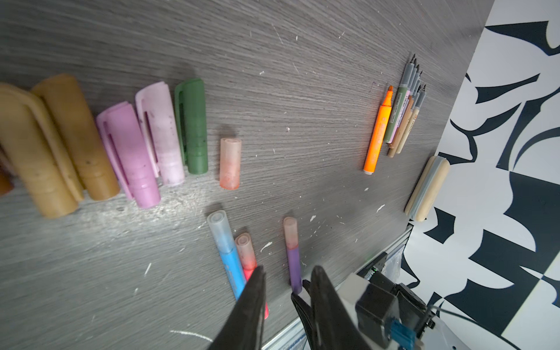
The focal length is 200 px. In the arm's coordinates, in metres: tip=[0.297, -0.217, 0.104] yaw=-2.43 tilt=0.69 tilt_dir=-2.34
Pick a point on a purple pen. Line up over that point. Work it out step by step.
Purple pen: at (290, 222)
Spot straight below the gripper: (211, 195)
Error right in the picture ≈ 0.082 m
Error up in the picture ≈ -0.064 m
Picture right, in the arm's axes = (cos(yaw), sin(yaw)) = (cos(-2.43), sin(-2.43)) = (-0.757, -0.653)
Picture up, in the arm's axes = (-sin(yaw), cos(yaw)) = (0.653, -0.757)
Move = error right × picture right + error up × picture up = 0.082 × (-0.757, -0.653) + (-0.064) × (0.653, -0.757) = (-0.104, -0.005) m
Goal = tip + move = (0.297, -0.217) + (-0.104, -0.005) = (0.193, -0.222) m
Distance to move = √((-0.104)² + (-0.005)²) = 0.104 m
Lined up already (within 0.02 m)? 0.104 ≥ 0.02, so no
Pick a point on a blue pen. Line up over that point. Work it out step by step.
Blue pen: at (216, 220)
Spot straight below the gripper: (211, 195)
Error right in the picture ≈ -0.002 m
Error up in the picture ≈ -0.017 m
Picture right, in the arm's axes = (cos(yaw), sin(yaw)) = (cos(-2.43), sin(-2.43)) = (-0.757, -0.653)
Picture up, in the arm's axes = (-sin(yaw), cos(yaw)) = (0.653, -0.757)
Move = error right × picture right + error up × picture up = -0.002 × (-0.757, -0.653) + (-0.017) × (0.653, -0.757) = (-0.010, 0.014) m
Goal = tip + move = (0.297, -0.217) + (-0.010, 0.014) = (0.287, -0.203) m
Distance to move = √((-0.010)² + 0.014²) = 0.017 m
Lined up already (within 0.02 m)? 0.017 < 0.02, so yes
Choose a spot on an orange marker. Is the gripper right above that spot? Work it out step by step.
Orange marker: at (383, 112)
Spot straight below the gripper: (211, 195)
Error right in the picture ≈ 0.245 m
Error up in the picture ≈ 0.041 m
Picture right, in the arm's axes = (cos(yaw), sin(yaw)) = (cos(-2.43), sin(-2.43)) = (-0.757, -0.653)
Picture up, in the arm's axes = (-sin(yaw), cos(yaw)) = (0.653, -0.757)
Move = error right × picture right + error up × picture up = 0.245 × (-0.757, -0.653) + 0.041 × (0.653, -0.757) = (-0.159, -0.191) m
Goal = tip + move = (0.297, -0.217) + (-0.159, -0.191) = (0.138, -0.408) m
Distance to move = √((-0.159)² + (-0.191)²) = 0.249 m
Lined up (within 0.02 m)? 0.249 ≥ 0.02, so no
